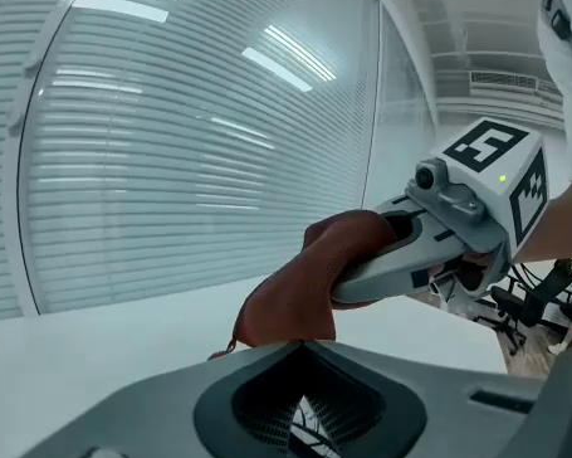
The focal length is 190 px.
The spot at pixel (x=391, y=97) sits 91 cm from the camera.
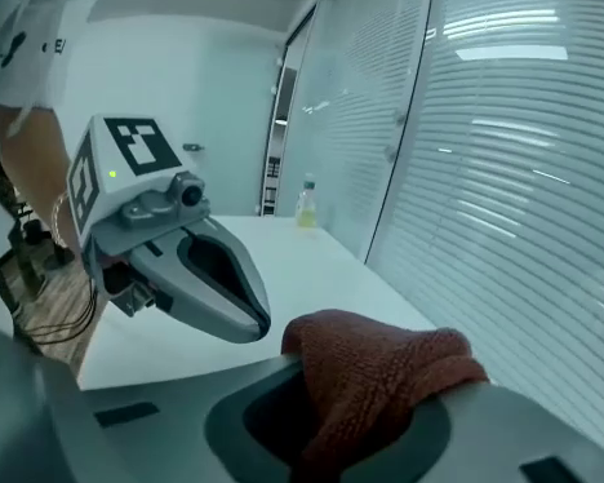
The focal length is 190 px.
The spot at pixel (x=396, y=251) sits 46 cm from the camera.
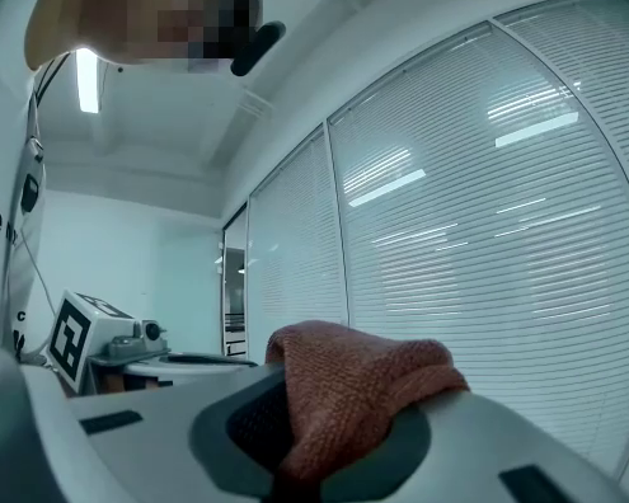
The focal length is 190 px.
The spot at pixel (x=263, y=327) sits 125 cm from the camera.
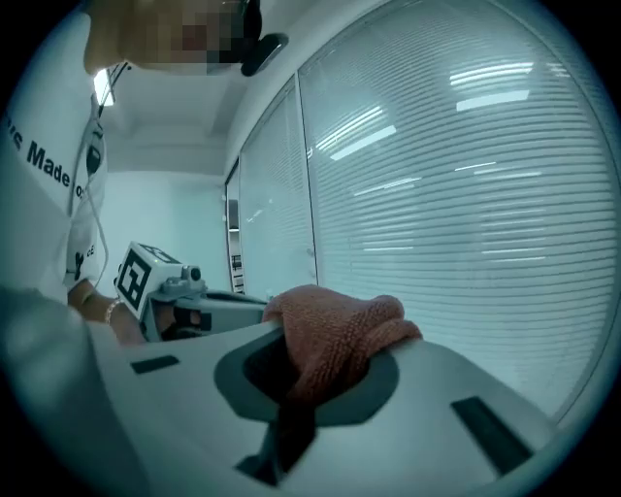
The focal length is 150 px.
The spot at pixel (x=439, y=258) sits 31 cm from the camera.
